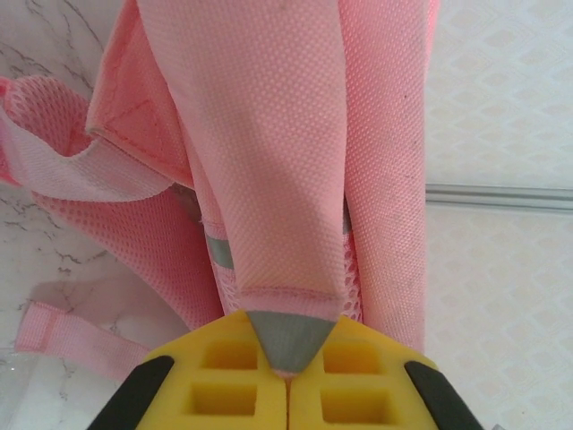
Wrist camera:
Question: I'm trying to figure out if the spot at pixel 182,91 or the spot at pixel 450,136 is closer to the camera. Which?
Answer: The spot at pixel 182,91.

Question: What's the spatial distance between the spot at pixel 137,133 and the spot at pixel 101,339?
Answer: 14.9 cm.

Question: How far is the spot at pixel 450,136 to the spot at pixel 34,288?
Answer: 55.7 cm.

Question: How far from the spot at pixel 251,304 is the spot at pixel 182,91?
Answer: 4.0 cm.

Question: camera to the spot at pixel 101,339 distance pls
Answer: 19.0 cm.

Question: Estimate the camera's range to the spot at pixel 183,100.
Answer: 6.1 cm.

